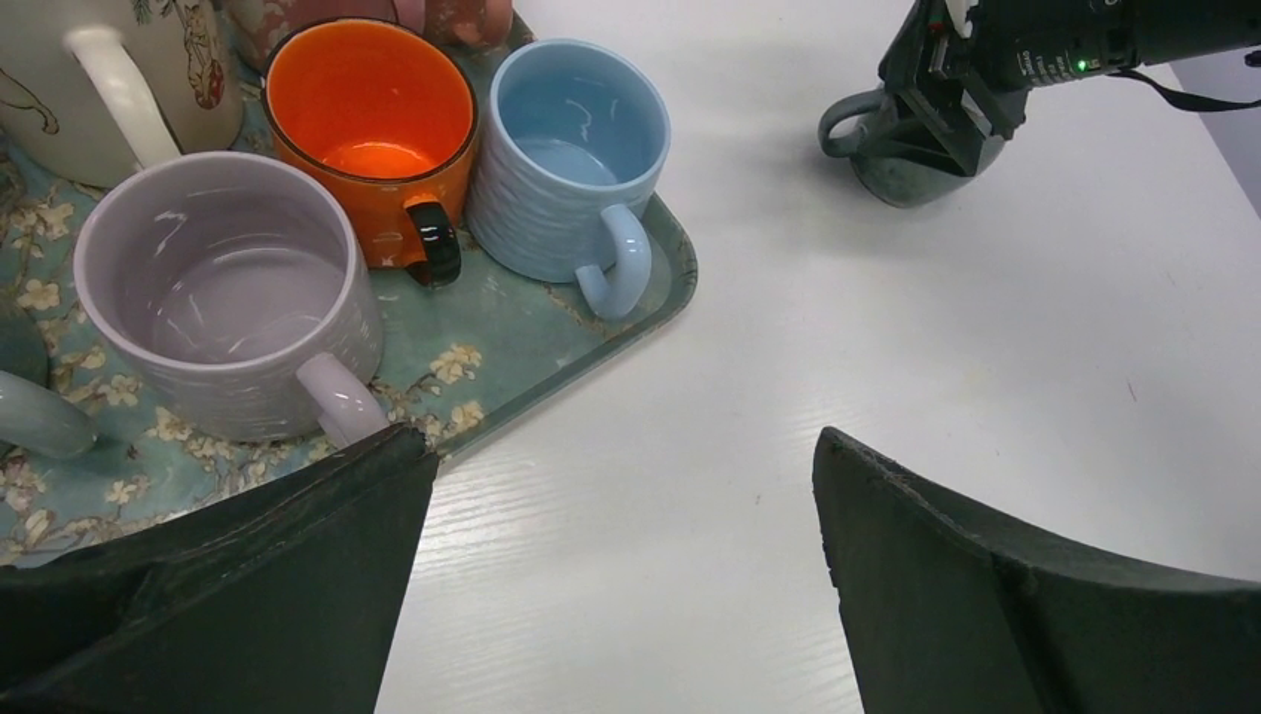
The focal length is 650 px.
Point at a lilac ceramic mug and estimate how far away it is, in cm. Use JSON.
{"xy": [220, 274], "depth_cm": 30.7}
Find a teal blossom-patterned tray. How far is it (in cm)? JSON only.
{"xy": [497, 338], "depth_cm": 34.6}
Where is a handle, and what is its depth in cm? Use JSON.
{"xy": [614, 290], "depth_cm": 32.0}
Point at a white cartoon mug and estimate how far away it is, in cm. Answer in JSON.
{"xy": [119, 92], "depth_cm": 23.3}
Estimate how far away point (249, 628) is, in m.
0.081
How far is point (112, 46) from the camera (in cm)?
23.8
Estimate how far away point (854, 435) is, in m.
0.402
